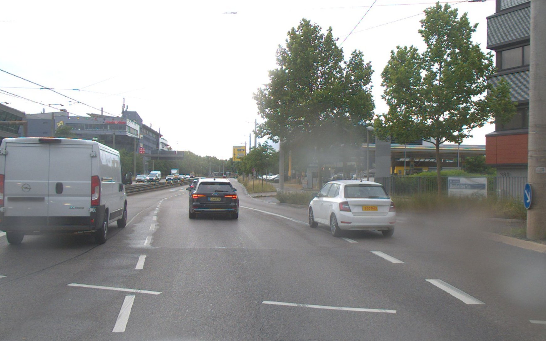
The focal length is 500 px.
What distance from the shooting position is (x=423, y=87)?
21433 millimetres

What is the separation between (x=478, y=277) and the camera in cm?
787

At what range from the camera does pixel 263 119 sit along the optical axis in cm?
3152

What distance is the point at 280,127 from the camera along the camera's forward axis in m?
32.4

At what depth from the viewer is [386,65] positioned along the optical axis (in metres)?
21.9

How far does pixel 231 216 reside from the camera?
56.5 ft

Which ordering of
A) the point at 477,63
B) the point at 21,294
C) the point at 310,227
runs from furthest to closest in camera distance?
the point at 477,63 → the point at 310,227 → the point at 21,294

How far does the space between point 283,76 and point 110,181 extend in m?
20.3

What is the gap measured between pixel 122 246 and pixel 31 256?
189cm

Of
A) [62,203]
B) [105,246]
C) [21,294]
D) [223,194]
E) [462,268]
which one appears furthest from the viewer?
[223,194]

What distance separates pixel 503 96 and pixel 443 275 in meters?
15.6

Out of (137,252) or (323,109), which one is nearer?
(137,252)

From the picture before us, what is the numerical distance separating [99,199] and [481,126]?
16580mm

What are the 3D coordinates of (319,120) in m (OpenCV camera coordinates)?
(2.74, -2.83, 29.63)

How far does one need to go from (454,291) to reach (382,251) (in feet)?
12.1

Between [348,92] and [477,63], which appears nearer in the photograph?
[477,63]

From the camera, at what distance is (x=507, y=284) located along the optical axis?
24.0 ft

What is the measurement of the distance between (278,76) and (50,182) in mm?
21722

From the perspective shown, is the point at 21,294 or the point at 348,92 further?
the point at 348,92

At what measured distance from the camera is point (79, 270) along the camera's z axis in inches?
333

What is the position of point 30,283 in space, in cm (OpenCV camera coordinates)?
(-354, 157, 747)

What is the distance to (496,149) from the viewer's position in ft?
113

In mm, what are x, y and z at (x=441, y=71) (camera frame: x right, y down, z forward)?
(6906, -3845, 20448)
